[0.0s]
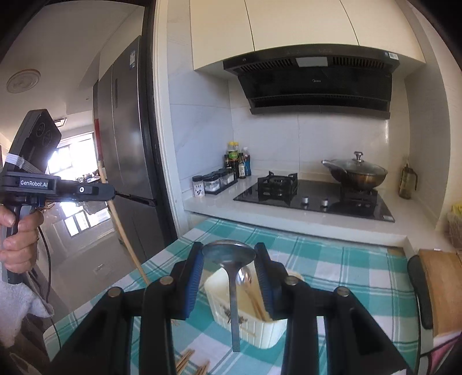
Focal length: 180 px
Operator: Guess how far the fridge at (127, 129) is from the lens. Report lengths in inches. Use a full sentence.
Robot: Looking through the camera, the fridge at (127, 129) is about 35.7 inches away.
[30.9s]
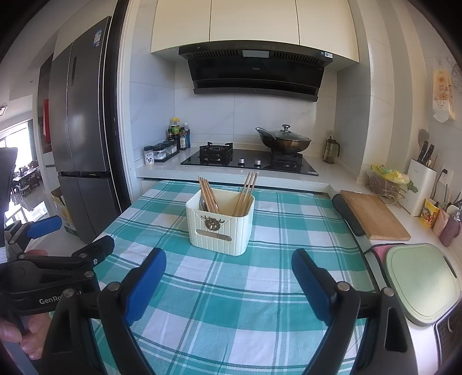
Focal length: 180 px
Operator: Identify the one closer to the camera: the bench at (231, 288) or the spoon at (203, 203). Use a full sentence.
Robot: Looking at the bench at (231, 288) and the spoon at (203, 203), the camera sits closer to the bench.
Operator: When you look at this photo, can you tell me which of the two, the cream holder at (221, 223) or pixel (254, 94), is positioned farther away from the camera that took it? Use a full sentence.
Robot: In this photo, of the cream holder at (221, 223) and pixel (254, 94), the more distant one is pixel (254, 94).
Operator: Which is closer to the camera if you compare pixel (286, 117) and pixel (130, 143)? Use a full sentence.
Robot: When pixel (286, 117) and pixel (130, 143) are compared by distance to the camera, the closer is pixel (130, 143).
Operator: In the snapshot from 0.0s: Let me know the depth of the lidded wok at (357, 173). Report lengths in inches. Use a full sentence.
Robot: The range from the camera to the lidded wok at (357, 173) is 22.5 inches.
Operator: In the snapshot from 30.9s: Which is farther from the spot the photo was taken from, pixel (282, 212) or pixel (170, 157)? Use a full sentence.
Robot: Of pixel (282, 212) and pixel (170, 157), the one with the larger depth is pixel (170, 157).
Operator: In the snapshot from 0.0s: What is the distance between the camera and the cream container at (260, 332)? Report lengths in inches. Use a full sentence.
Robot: Looking through the camera, the cream container at (260, 332) is about 9.0 inches away.
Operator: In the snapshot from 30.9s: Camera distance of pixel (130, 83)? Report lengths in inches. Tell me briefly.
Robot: The camera is separated from pixel (130, 83) by 26.8 inches.
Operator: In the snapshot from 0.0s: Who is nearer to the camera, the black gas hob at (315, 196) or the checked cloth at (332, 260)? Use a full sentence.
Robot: Out of the black gas hob at (315, 196) and the checked cloth at (332, 260), closest to the camera is the checked cloth.
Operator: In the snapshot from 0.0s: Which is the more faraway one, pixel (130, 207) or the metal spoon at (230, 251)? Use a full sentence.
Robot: Comparing pixel (130, 207) with the metal spoon at (230, 251), the object at greater depth is pixel (130, 207).
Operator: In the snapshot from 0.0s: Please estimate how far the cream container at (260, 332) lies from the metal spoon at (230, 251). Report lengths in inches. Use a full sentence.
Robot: The distance of the cream container at (260, 332) from the metal spoon at (230, 251) is about 8.6 inches.
